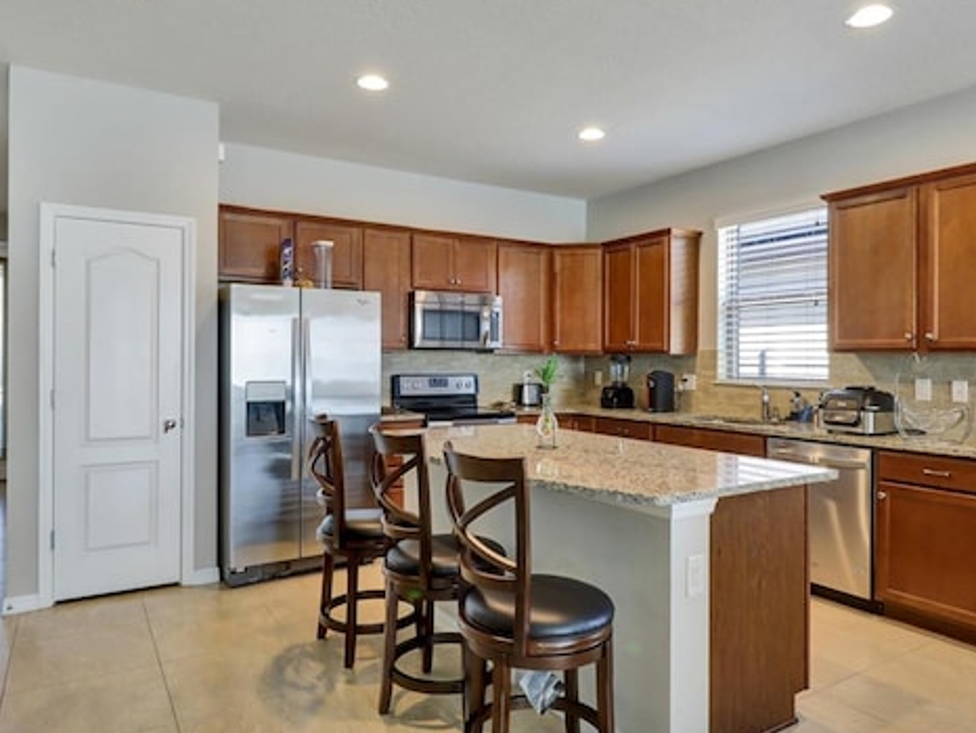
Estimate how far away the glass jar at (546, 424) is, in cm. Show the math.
Edge pixels: (547, 392), (547, 448)
Real size ≈ 24.2 cm
Apparent size = 448 − 392 = 56 px
Focal length ≈ 680 px
Distance from the camera = focal length × real size ÷ apparent size = 680 × 24.2 ÷ 56 = 293.9 cm
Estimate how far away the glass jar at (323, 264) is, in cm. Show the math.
Edge pixels: (323, 239), (323, 289)
Real size ≈ 34.7 cm
Apparent size = 289 − 239 = 50 px
Distance from the camera = focal length × real size ÷ apparent size = 680 × 34.7 ÷ 50 = 471.9 cm
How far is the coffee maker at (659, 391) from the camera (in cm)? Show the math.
Edge pixels: (661, 369), (661, 412)
Real size ≈ 34.6 cm
Apparent size = 412 − 369 = 43 px
Distance from the camera = focal length × real size ÷ apparent size = 680 × 34.6 ÷ 43 = 547.2 cm
